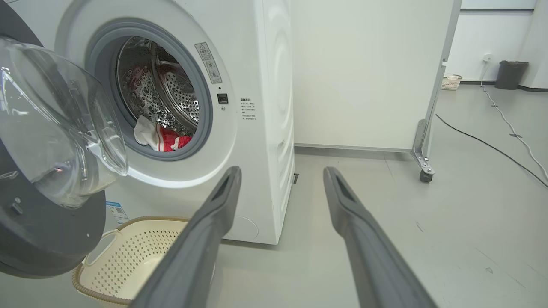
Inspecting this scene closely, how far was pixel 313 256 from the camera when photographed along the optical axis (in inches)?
25.20

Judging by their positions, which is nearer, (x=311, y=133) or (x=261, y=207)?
(x=261, y=207)

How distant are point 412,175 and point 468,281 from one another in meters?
0.549

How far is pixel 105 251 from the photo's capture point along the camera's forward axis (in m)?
0.524

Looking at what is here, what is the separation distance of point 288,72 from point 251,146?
34.0 centimetres

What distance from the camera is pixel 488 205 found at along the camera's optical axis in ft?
2.569

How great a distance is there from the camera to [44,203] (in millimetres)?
279

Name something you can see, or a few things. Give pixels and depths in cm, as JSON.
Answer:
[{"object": "drum", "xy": [180, 94], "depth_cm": 76.2}]

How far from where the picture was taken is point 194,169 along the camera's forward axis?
56.4cm

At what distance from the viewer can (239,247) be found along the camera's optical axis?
687 millimetres

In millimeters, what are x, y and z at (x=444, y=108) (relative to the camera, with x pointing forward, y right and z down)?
(1824, 1493, -522)

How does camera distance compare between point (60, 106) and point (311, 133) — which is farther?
point (311, 133)

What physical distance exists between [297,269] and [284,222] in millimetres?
192

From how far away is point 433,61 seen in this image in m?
0.805

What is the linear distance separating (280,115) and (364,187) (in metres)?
0.574

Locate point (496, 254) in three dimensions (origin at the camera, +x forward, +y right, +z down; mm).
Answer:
(599, 667, 262)

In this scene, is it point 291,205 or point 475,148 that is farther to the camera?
point 475,148

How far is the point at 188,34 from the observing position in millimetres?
396
